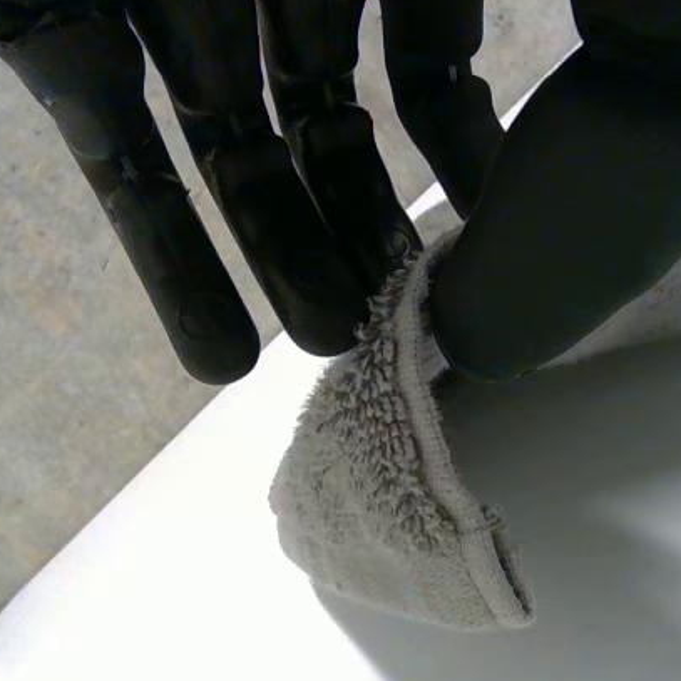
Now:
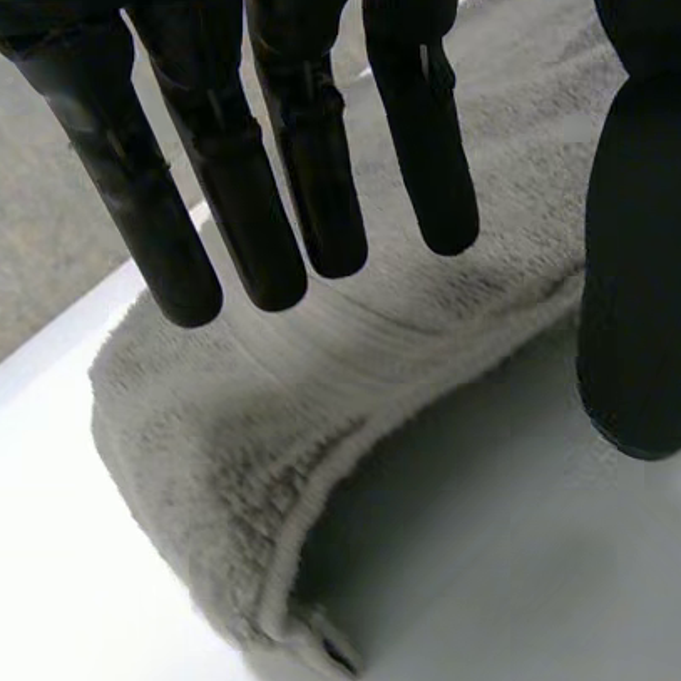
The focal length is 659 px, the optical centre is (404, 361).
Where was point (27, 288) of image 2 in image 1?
[151, 410]
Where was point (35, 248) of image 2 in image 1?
[157, 373]
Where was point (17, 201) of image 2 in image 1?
[140, 333]
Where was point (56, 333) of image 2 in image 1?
[182, 454]
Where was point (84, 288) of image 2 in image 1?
[200, 405]
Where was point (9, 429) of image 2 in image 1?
[165, 565]
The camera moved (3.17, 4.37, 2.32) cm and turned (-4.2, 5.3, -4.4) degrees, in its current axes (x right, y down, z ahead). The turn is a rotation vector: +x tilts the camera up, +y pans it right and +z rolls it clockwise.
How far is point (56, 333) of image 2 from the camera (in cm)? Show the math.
In image 1: (182, 454)
Lens distortion: small
Without the rotation = (182, 454) rotated by (4.2, -5.3, 4.4) degrees = (109, 388)
Shift in y = 388 - 333 = 55 px
Pixels from centre = 388 - 361 = 27 px
Depth = (focal length * move down - pixels from centre * move ahead) / shift = (659 * 4.37 - 27 * 2.32) / 55 = (2879.83 - 62.64) / 55 = 2817.19 / 55 = 51.2 cm
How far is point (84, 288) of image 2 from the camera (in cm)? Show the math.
In image 1: (200, 405)
Lens distortion: small
Without the rotation = (200, 405) rotated by (4.2, -5.3, 4.4) degrees = (130, 339)
Shift in y = 339 - 288 = 51 px
Pixels from centre = 339 - 361 = -22 px
Depth = (focal length * move down - pixels from centre * move ahead) / shift = (659 * 4.37 - (-22) * 2.32) / 51 = (2879.83 - (-51.04)) / 51 = 2930.87 / 51 = 57.5 cm
